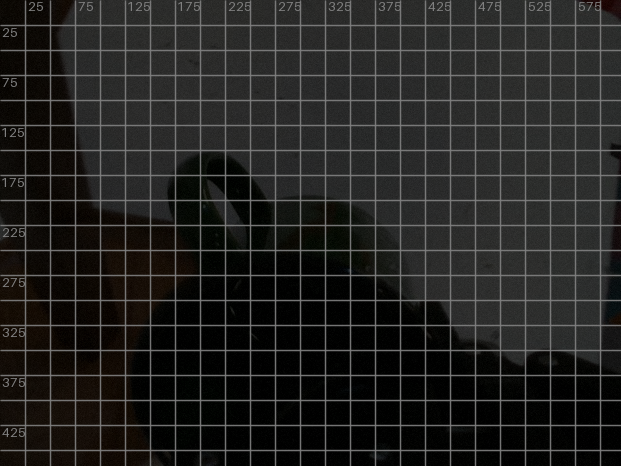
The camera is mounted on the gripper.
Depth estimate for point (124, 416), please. roughly 29.6cm
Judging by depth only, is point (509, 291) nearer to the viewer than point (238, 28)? yes
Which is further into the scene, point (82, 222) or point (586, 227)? point (586, 227)
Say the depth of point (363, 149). roughly 44.3cm
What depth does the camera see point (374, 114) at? roughly 46.5cm
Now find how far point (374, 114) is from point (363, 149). roughly 3.9cm
